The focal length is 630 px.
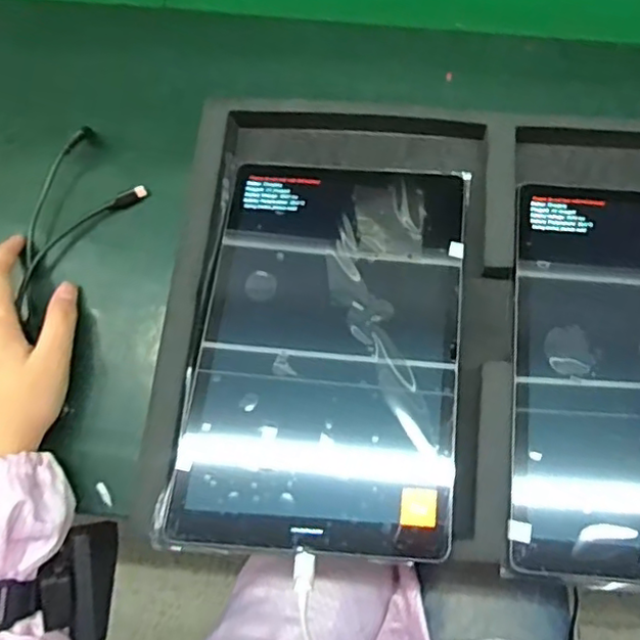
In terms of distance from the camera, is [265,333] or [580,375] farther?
[265,333]

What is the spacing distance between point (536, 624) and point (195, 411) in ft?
1.156

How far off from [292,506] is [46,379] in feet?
0.607

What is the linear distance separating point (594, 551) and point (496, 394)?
10.4cm

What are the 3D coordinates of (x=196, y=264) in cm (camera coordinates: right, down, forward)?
(-7.8, -4.0, 43.9)

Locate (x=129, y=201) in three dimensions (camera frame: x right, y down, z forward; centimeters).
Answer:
(-13.8, -9.2, 49.4)

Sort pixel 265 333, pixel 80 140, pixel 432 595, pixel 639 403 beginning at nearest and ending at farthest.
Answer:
pixel 639 403 < pixel 265 333 < pixel 80 140 < pixel 432 595

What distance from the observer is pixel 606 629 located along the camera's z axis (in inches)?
39.95

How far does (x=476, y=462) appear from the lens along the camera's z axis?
0.381m

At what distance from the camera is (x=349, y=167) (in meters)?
0.465

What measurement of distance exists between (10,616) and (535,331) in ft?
1.170

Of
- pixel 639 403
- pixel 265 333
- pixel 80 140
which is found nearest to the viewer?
pixel 639 403

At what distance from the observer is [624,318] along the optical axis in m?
0.390

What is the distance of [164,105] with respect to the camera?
52.1 centimetres

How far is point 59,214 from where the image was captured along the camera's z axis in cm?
50.8

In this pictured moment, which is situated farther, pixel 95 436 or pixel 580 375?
pixel 95 436

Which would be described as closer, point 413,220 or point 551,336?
point 551,336

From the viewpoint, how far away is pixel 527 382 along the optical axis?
38.5 cm

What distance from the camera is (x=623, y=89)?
18.02 inches

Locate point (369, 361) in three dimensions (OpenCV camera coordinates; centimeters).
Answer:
(3.6, 2.5, 40.8)

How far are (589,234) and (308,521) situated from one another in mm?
263

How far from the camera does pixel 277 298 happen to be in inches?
17.10

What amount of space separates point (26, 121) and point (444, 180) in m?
0.340
